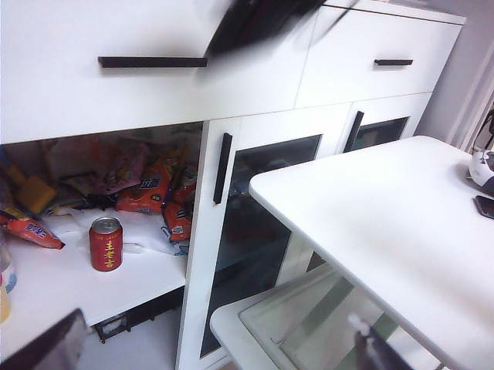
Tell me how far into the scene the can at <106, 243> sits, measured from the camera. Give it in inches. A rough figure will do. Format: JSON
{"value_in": 29}
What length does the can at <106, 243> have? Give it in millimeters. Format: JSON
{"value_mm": 121}
